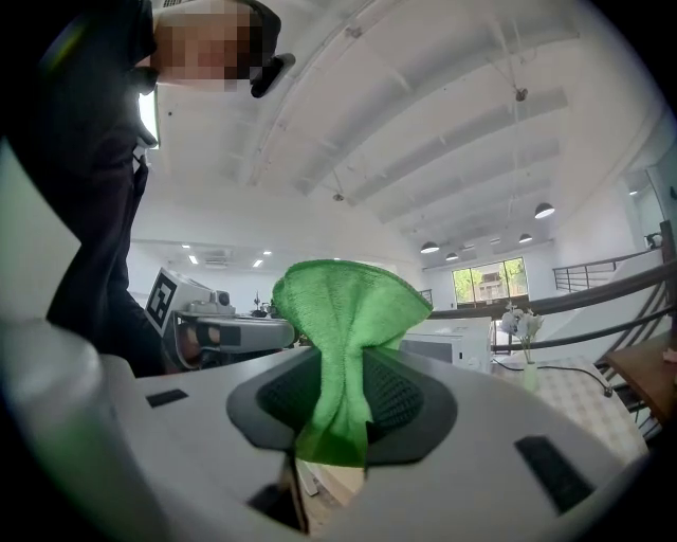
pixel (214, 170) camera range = 208cm.
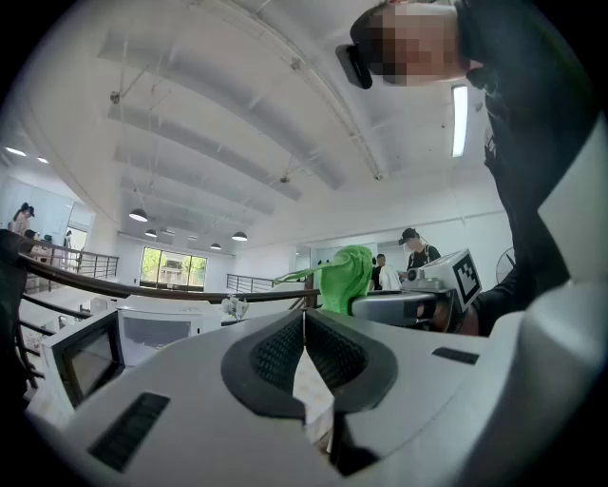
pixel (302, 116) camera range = 203cm.
